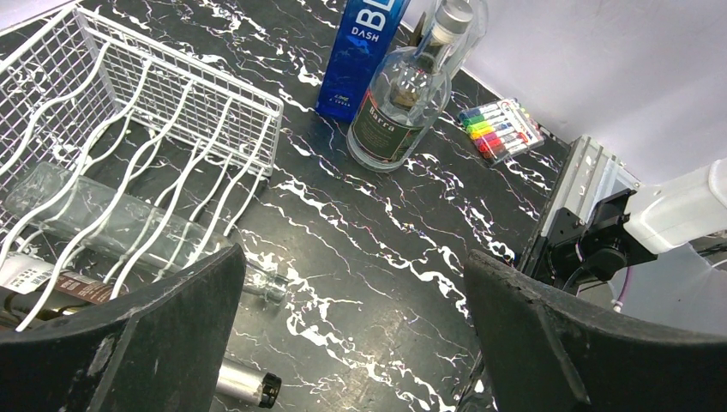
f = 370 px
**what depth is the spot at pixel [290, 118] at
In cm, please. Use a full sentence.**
The camera sees the spot at pixel [290, 118] at a depth of 51.9 centimetres.

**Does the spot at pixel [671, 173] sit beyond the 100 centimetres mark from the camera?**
No

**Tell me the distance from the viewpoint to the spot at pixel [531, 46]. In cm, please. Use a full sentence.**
From the lens, the spot at pixel [531, 46] is about 62.9 centimetres away.

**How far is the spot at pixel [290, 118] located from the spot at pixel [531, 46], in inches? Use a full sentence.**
The straight-line distance between the spot at pixel [290, 118] and the spot at pixel [531, 46] is 17.1 inches.

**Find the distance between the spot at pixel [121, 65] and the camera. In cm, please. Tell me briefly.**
The spot at pixel [121, 65] sits 37.5 centimetres from the camera.

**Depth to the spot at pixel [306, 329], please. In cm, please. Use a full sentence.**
Measured from the camera, the spot at pixel [306, 329] is 41.1 centimetres away.

